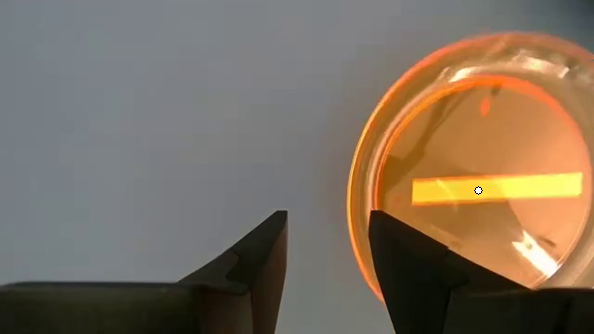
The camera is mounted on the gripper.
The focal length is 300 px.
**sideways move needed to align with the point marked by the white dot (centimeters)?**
9 to the right

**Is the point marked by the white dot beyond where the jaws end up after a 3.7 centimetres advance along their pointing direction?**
Yes.

